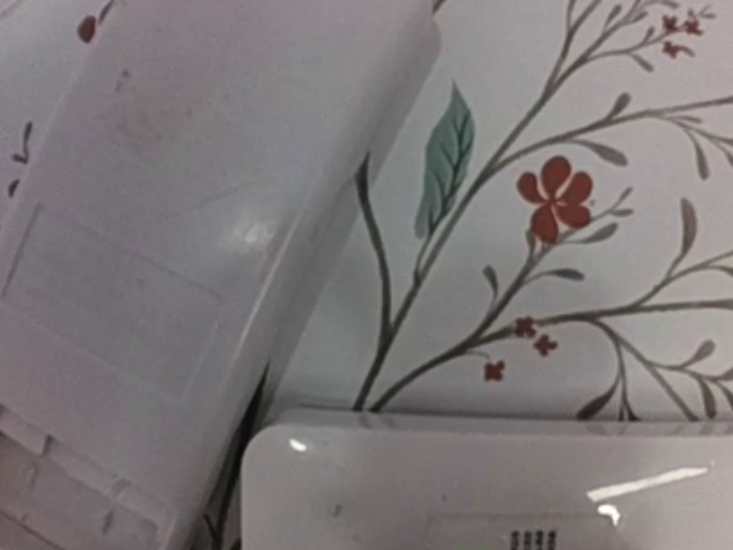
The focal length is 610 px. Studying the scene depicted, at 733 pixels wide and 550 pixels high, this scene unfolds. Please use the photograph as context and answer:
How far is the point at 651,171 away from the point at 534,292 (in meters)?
0.034

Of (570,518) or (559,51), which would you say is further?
(559,51)

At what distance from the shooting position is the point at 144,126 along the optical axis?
0.094 m

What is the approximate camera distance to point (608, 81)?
110 mm

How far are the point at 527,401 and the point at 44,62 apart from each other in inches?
4.75

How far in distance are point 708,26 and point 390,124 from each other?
0.239 ft

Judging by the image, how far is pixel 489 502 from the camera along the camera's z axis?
3.54 inches

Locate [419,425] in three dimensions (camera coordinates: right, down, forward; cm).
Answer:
(0.8, 2.4, 9.6)

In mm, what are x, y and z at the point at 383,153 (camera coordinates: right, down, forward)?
(3, -22, 111)

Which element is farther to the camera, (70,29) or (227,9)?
(70,29)

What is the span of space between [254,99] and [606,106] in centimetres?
6.6

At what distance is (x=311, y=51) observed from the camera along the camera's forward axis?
0.309 ft

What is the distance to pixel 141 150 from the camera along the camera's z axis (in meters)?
0.094

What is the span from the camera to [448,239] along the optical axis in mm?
109

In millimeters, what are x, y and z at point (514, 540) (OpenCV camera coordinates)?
(23, 42, 89)

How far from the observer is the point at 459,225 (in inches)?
4.31

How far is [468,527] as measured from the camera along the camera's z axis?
90 millimetres

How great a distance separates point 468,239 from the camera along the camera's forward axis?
0.109 m

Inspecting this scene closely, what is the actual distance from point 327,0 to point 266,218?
0.037m

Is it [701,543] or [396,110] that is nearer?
[701,543]

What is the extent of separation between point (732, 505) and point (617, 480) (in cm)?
2.4
